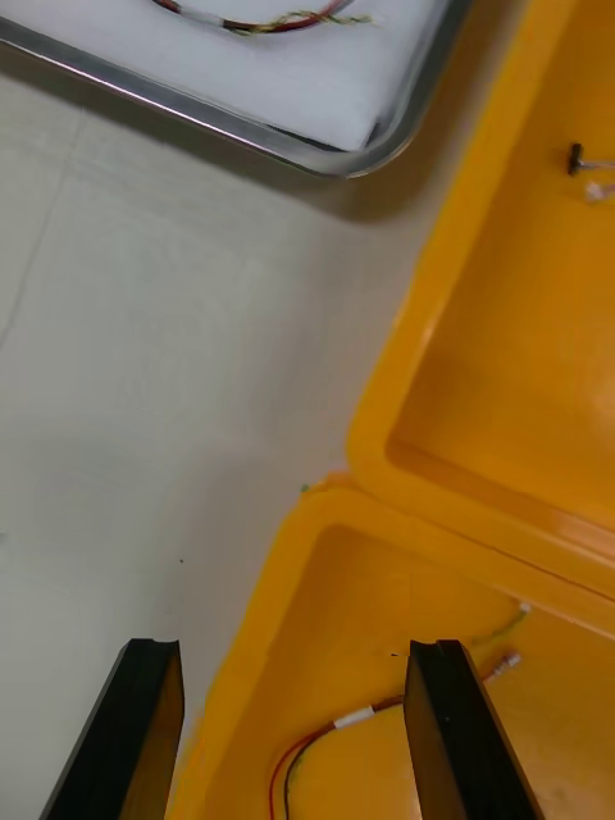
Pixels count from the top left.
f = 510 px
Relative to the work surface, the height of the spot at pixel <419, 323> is 6 centimetres.
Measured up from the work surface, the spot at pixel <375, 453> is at 6 centimetres.
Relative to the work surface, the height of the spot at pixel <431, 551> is 6 centimetres.
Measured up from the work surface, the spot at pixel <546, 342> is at 0 centimetres.
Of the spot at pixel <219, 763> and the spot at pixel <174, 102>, the spot at pixel <174, 102> is lower.
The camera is 27 centimetres above the work surface.
